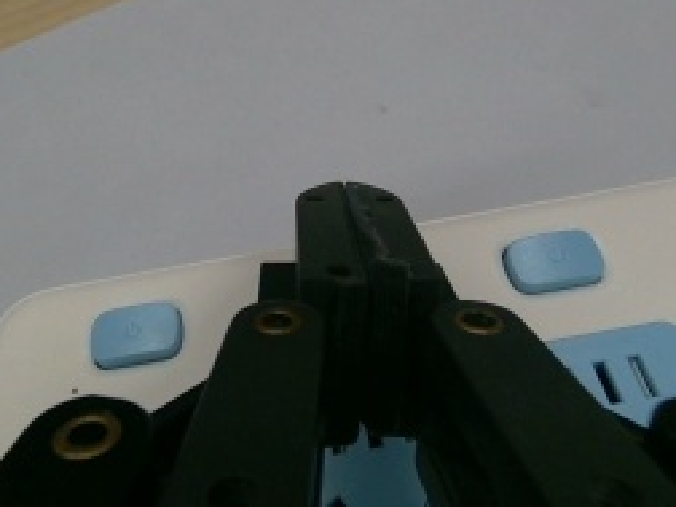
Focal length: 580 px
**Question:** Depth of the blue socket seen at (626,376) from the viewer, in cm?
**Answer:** 10.6cm

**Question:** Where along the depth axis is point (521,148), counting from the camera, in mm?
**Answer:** 172mm

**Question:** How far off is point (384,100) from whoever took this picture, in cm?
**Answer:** 18.6cm

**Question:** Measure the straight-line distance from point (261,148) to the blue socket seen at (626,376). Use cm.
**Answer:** 11.7cm

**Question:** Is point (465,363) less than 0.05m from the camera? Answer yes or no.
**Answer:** no

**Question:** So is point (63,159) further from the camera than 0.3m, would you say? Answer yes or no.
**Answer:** no

